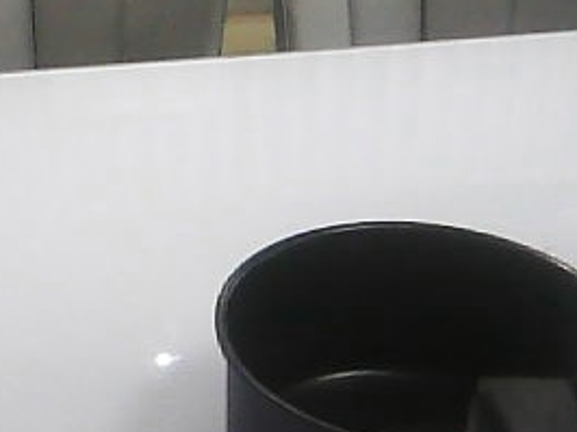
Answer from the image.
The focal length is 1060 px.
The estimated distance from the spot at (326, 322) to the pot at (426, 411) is 6.4 cm.
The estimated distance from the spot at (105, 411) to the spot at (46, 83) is 46.0 cm.
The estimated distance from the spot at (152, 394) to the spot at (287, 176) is 26.7 cm.
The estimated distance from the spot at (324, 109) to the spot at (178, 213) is 21.7 cm.
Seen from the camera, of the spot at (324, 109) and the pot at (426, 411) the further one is the spot at (324, 109).
